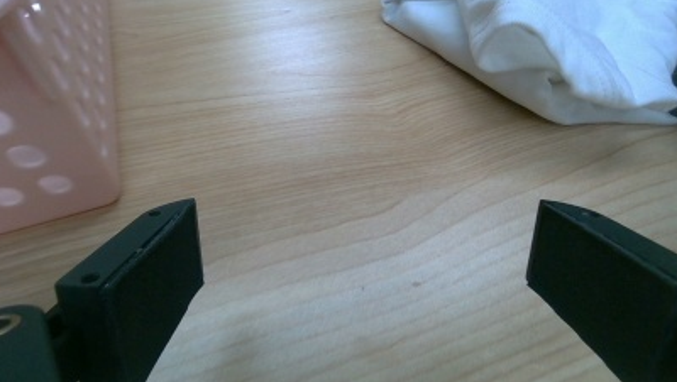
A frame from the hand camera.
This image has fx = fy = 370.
The image puts the surface at column 657, row 257 at a depth of 2.6 inches.
From where the picture was taken, the surface at column 66, row 151 is about 4.7 inches away.
distance from the surface at column 657, row 257 to the surface at column 66, row 151 is roughly 6.2 inches
The surface at column 654, row 210 lies at roughly 6.3 inches from the camera.
Looking through the camera, the surface at column 564, row 125 is about 7.3 inches away.
